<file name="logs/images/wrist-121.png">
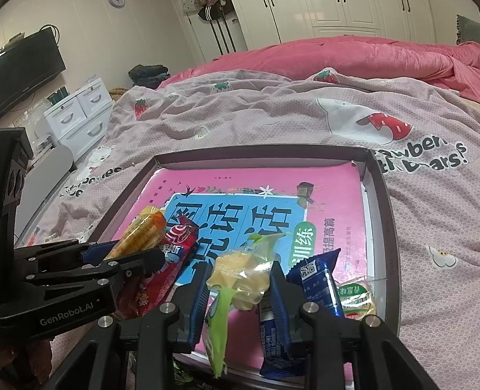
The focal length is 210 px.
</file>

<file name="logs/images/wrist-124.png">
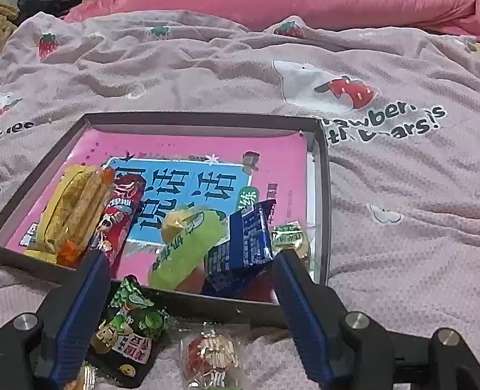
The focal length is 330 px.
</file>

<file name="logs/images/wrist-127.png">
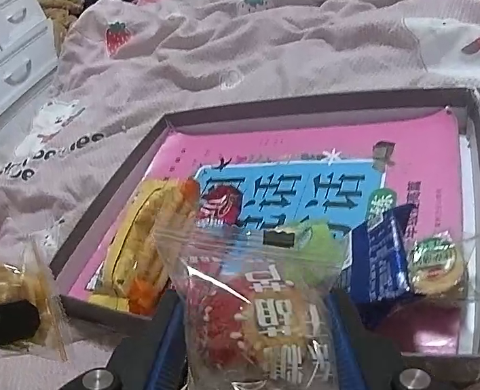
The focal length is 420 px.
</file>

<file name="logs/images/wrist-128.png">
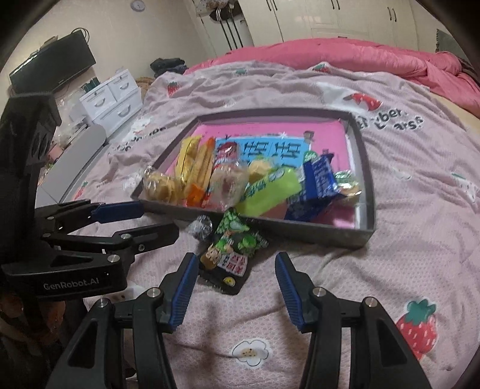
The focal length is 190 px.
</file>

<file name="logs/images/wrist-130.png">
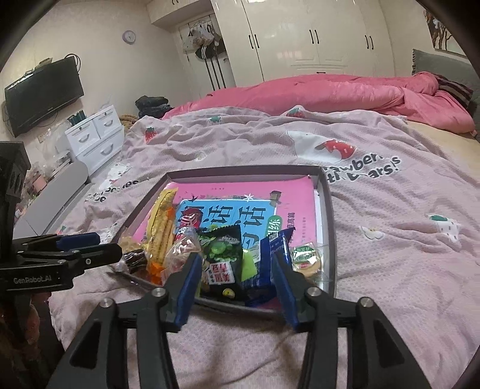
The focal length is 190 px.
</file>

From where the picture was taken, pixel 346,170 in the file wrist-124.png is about 14 in away.
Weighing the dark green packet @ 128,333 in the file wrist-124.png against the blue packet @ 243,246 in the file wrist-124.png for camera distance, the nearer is the dark green packet.
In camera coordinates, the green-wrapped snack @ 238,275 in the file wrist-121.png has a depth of 4 in.
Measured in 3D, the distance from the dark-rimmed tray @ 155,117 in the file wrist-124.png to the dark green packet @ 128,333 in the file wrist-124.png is 11 in.
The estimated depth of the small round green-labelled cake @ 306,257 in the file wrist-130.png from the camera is 7 in.
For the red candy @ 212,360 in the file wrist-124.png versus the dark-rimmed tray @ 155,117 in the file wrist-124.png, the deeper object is the dark-rimmed tray.
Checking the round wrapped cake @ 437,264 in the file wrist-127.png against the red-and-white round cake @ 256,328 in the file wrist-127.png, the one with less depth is the red-and-white round cake.
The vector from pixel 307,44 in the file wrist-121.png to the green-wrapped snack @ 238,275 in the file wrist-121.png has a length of 32 in.
